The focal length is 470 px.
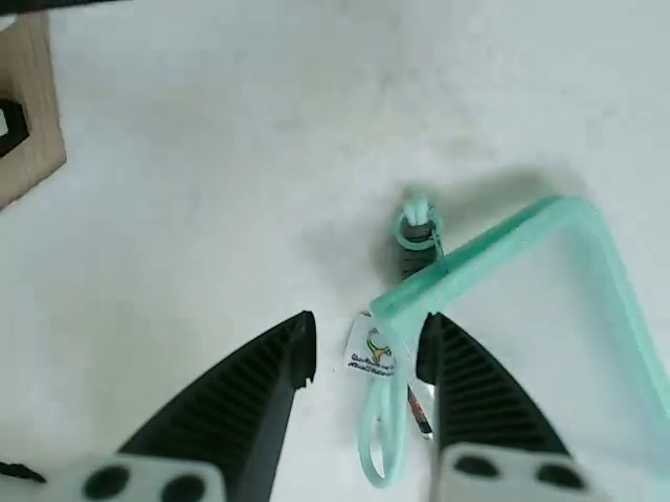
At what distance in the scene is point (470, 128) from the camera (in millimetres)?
232

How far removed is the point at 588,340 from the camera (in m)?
0.282

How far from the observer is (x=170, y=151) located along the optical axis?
0.218 metres

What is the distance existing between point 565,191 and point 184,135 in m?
0.193

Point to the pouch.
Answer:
(492,246)

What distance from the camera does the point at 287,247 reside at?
0.770ft

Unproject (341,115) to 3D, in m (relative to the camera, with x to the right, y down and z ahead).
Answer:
(-0.002, -0.064, 0.224)

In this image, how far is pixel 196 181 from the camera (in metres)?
0.223

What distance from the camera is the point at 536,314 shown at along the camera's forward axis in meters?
0.275

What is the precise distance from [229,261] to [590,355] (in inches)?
8.64

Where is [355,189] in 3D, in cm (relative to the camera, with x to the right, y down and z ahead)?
(0.5, -3.1, 23.4)

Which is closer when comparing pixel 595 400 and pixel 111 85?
pixel 111 85

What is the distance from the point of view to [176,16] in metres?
0.208

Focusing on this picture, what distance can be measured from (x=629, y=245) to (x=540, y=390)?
102mm

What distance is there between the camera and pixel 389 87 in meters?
0.222

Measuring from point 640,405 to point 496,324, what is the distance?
4.49 inches
